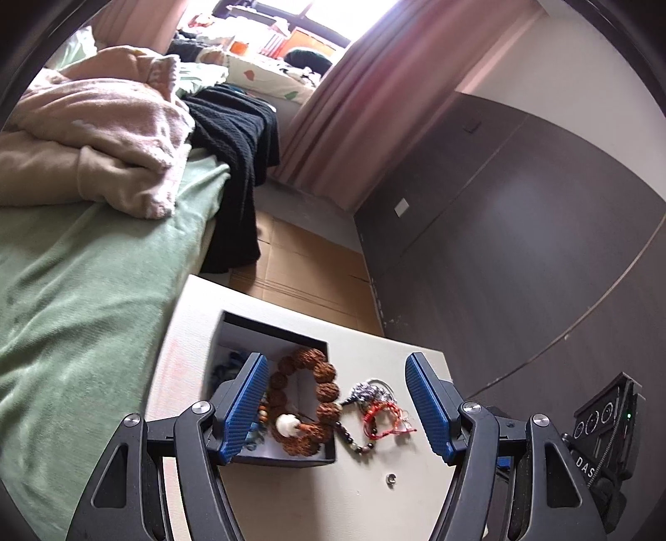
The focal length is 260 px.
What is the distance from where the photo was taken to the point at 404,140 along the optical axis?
4.238 ft

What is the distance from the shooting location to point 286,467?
7.17 inches

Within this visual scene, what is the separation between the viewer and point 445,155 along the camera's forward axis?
108.2 cm

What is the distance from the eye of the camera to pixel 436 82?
100.8 centimetres

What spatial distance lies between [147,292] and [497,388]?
0.810 metres

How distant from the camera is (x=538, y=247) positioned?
23.34 inches

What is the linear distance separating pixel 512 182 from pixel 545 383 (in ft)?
2.284

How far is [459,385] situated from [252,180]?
873mm

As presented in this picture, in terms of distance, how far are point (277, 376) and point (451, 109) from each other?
1611 millimetres

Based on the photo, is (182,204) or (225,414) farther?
(182,204)

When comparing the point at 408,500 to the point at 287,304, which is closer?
the point at 408,500

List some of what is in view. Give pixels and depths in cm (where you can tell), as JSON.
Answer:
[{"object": "small ring", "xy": [390, 479]}, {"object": "brown bead bracelet", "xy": [320, 387]}, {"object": "green sheet", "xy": [63, 291]}, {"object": "white bead", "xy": [288, 425], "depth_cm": 17.6}, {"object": "cream table", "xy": [333, 500], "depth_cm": 18.1}, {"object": "black knit throw", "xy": [237, 137], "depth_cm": 49.3}]

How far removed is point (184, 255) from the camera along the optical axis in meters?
0.290

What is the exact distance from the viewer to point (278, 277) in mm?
980

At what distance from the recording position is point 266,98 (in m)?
1.110

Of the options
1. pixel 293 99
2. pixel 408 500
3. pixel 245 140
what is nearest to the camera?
pixel 408 500

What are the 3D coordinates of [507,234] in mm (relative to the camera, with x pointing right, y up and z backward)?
(580, 187, -707)

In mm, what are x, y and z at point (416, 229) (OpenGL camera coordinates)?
(382, 283, -1136)
